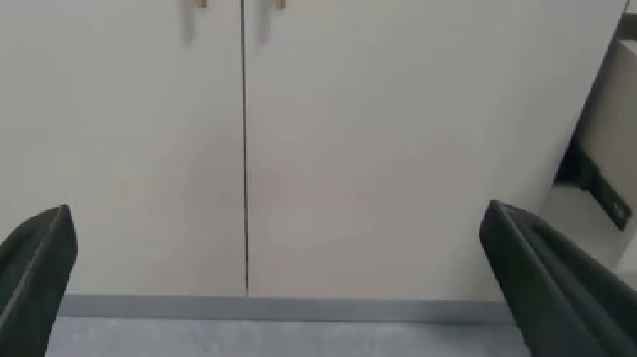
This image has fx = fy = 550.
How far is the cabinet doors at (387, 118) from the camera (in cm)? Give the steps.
True size ~ 40.7 cm
Endpoints: (246, 118), (577, 118)
Apparent size = 577 - 246 = 331 px
Distance from the camera = focal length * true size / apparent size = 550 * 40.7 / 331 = 67.6 cm
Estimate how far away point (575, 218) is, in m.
0.713
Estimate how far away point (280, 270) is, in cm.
86.6
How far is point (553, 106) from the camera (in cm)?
66.1
